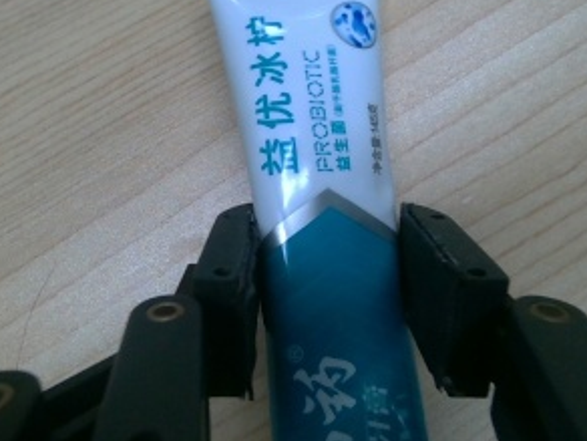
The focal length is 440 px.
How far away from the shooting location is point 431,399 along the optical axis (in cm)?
10.8

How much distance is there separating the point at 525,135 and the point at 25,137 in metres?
0.136

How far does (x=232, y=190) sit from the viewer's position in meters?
0.116

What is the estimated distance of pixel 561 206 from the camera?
0.114 m

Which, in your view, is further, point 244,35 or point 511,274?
point 511,274

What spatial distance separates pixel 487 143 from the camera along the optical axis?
115 mm

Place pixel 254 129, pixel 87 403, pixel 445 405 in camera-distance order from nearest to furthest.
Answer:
pixel 87 403 → pixel 254 129 → pixel 445 405

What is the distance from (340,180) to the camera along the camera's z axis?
8.3 cm

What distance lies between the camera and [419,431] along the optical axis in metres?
0.079

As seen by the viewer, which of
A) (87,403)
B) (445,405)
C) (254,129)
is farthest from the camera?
(445,405)

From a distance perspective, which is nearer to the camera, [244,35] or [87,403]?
[87,403]

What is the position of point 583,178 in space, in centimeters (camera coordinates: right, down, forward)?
(7.5, -1.1, 11.4)

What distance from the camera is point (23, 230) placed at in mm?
117

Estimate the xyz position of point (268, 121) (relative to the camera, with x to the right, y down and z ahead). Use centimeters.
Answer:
(-0.5, -1.9, 8.4)

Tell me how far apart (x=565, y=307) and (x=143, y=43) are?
0.384 feet

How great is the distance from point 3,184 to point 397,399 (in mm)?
115

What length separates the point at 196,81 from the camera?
0.119 meters

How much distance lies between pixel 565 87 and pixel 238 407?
118mm

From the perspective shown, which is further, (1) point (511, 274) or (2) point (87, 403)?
(1) point (511, 274)

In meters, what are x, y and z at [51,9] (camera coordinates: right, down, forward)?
(-0.069, -0.060, 0.121)

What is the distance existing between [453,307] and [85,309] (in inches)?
3.67

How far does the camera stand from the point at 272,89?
0.278 ft

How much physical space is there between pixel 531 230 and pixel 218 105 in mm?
89
